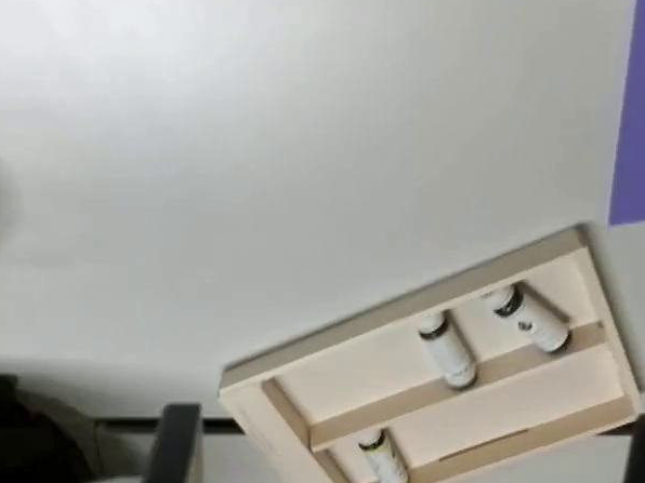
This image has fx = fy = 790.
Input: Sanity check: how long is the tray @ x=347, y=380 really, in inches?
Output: 11.2 inches
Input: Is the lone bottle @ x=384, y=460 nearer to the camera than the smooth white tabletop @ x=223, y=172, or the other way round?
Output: the smooth white tabletop
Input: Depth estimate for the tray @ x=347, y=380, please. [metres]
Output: 0.633 metres
